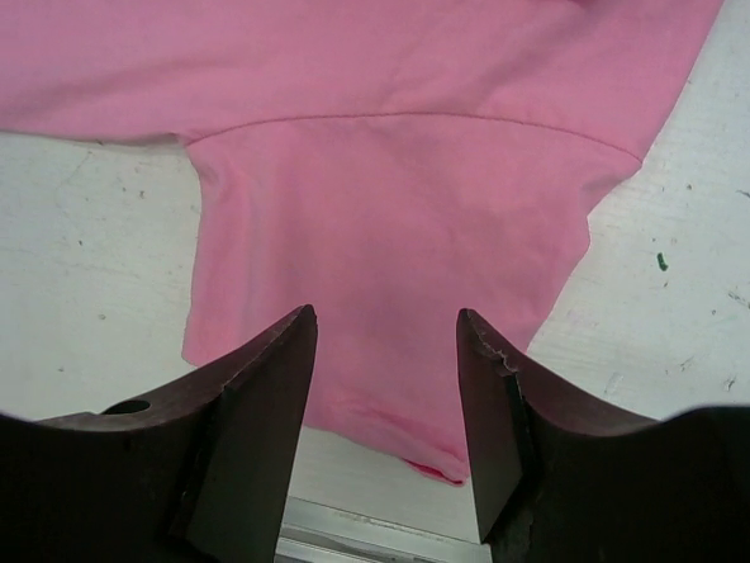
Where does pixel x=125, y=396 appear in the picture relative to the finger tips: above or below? below
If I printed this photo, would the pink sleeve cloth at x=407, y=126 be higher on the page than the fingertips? yes
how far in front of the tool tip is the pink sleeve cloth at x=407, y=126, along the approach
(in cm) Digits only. 10.6
